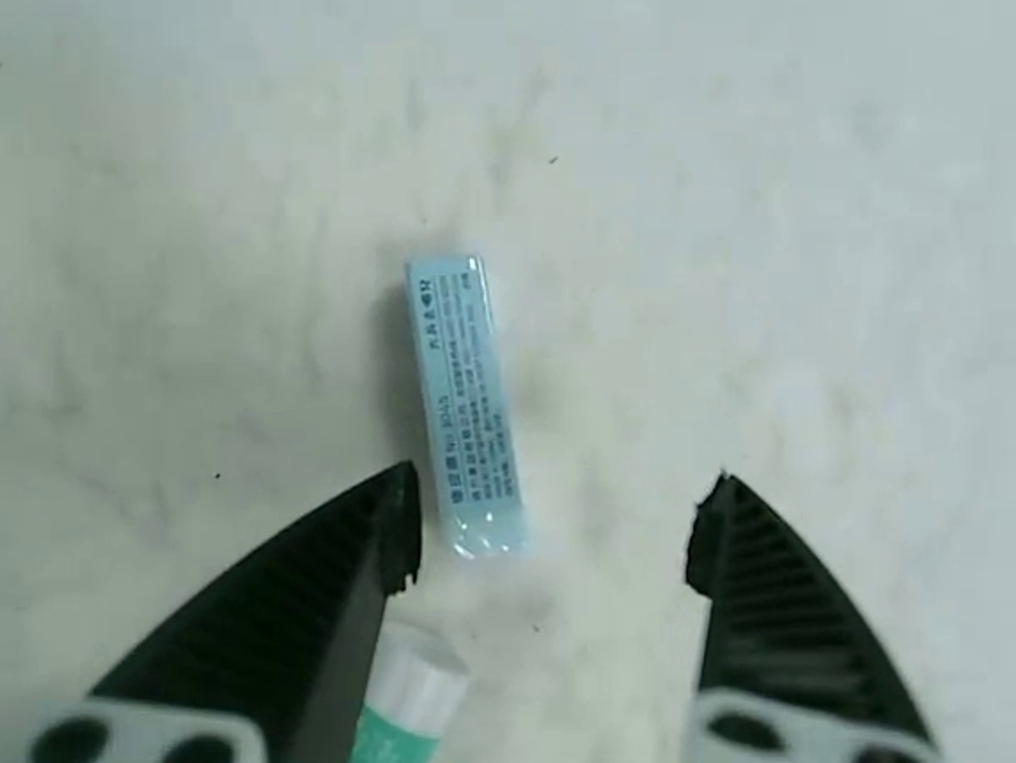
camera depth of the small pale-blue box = 163 millimetres
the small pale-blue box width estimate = 16 millimetres
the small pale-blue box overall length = 62 millimetres
